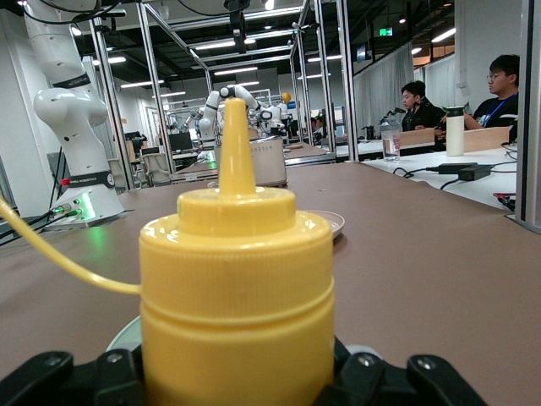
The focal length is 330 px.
Are my finger tips less than 150 millimetres off from the yellow squeeze bottle at (237, 296)? Return a boolean.
true
